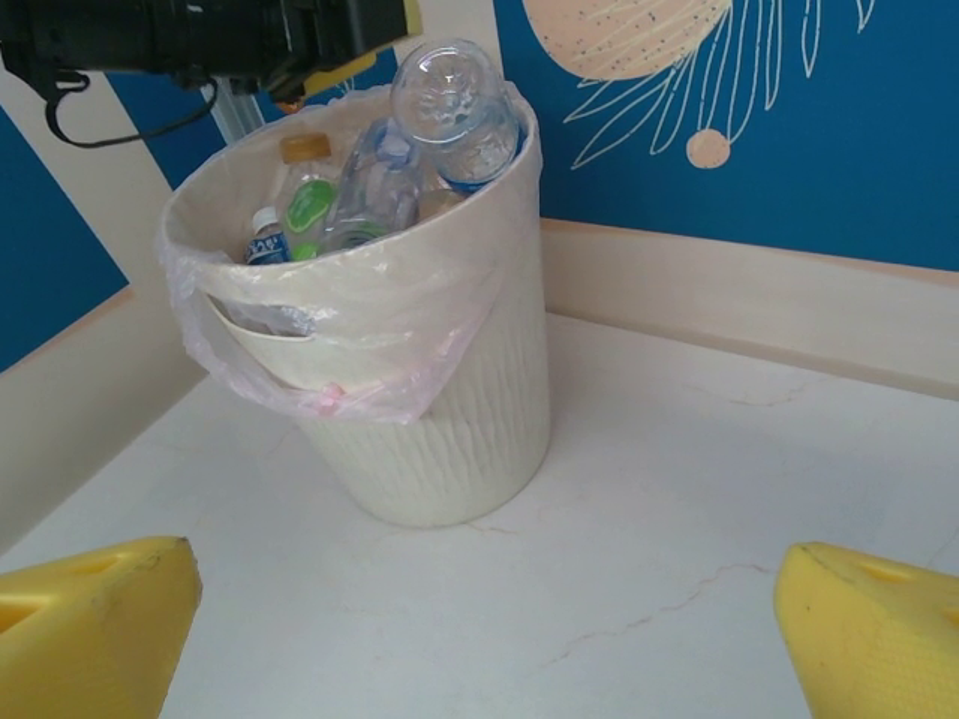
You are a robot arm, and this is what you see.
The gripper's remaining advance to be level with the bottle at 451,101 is thirty-three centimetres.
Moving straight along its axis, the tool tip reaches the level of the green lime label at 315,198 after thirty-four centimetres.
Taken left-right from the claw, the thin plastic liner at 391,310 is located five centimetres to the left.
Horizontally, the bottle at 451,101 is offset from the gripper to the left.
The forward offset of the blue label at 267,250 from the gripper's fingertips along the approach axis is thirty-seven centimetres.
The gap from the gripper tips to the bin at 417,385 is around twenty-eight centimetres.
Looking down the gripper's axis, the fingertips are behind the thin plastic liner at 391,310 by twenty-four centimetres.
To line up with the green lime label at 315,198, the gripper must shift left.
